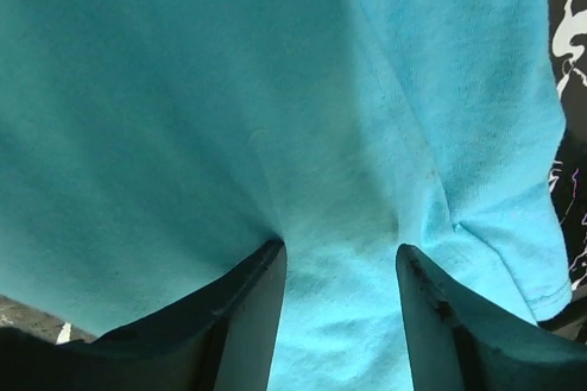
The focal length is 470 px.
The turquoise cloth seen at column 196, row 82 is on the left or the right of the end effector?
Left
Measured only along the gripper's pointing direction, how far away from the fingertips is the turquoise cloth? Use cm.
About 0.6 cm
